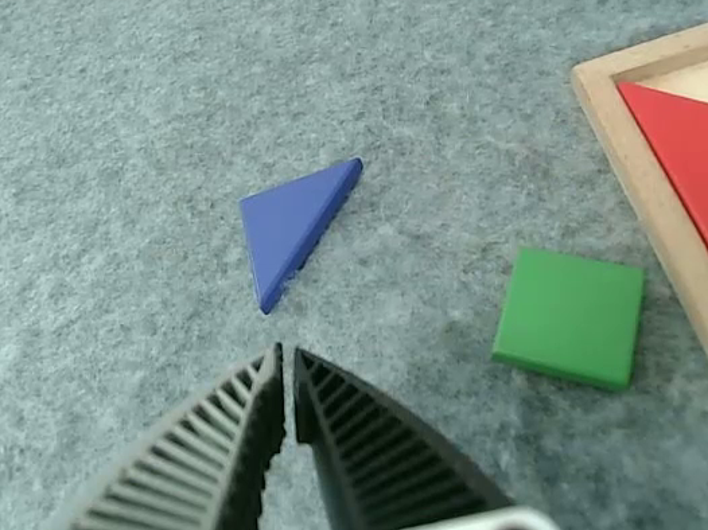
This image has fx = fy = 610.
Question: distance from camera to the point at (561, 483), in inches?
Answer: About 6.2 inches

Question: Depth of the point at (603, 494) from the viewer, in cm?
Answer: About 15.5 centimeters

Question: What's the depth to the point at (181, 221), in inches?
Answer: About 8.9 inches

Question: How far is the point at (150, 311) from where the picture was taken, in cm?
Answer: About 21.0 centimeters

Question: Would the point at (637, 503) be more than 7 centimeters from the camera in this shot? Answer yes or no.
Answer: Yes

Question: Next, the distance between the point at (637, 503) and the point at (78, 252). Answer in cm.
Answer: About 19.8 centimeters

